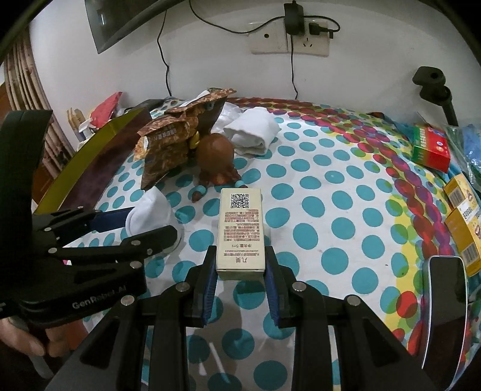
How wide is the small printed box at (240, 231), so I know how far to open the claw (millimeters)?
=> 28 millimeters
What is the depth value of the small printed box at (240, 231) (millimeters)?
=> 114 millimeters
